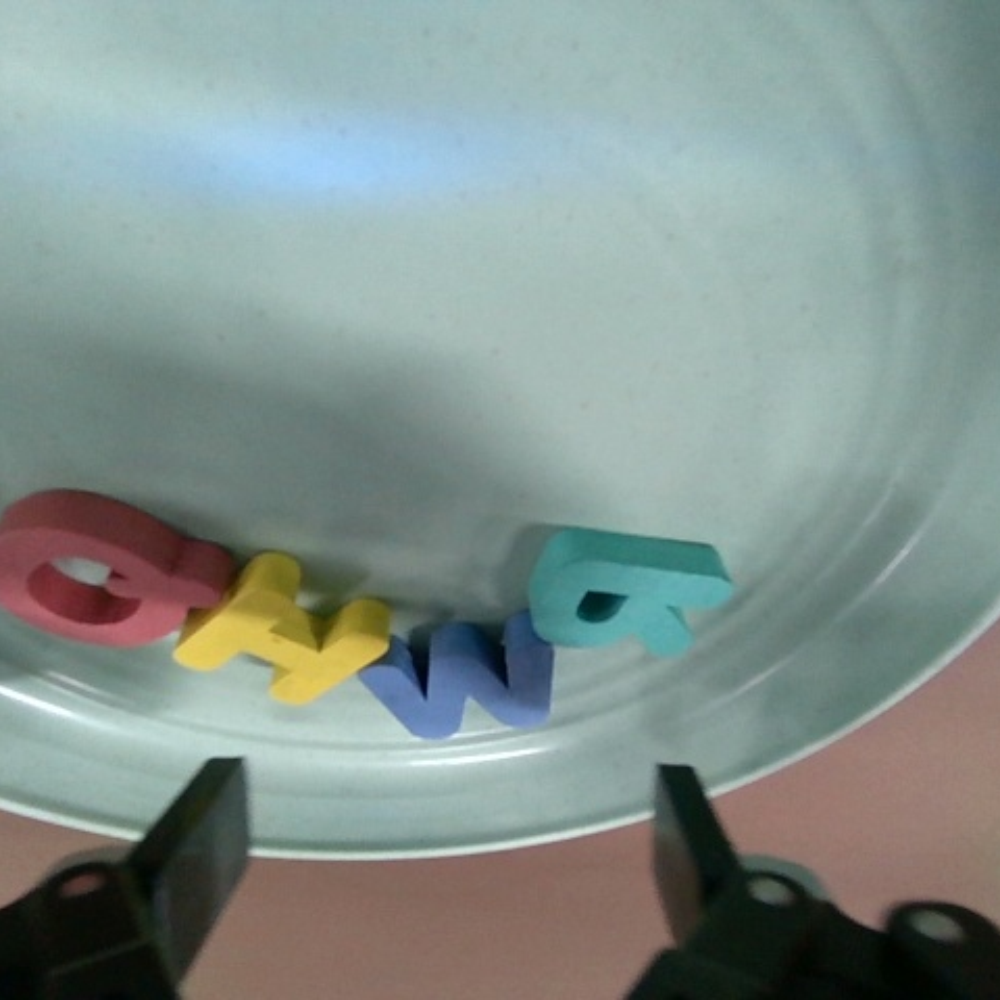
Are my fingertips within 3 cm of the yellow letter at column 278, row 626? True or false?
false
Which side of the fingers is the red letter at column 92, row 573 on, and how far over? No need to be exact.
left by 0.06 m
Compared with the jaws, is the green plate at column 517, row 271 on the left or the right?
right
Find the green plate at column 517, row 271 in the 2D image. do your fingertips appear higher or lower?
lower
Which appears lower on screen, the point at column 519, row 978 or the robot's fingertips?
the point at column 519, row 978
